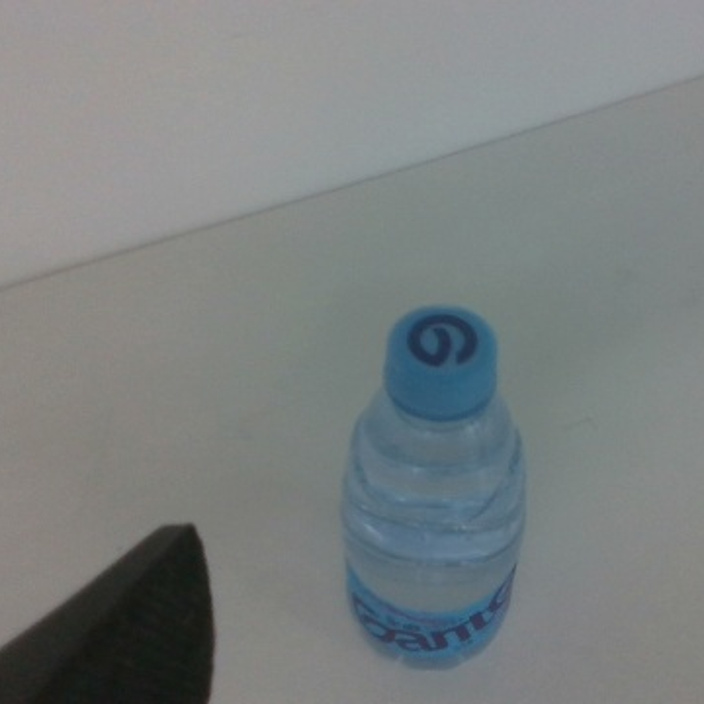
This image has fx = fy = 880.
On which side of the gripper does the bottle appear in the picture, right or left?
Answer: Left.
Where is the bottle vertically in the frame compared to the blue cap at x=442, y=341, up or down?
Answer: Down.
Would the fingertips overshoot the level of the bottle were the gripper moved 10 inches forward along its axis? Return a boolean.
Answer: True
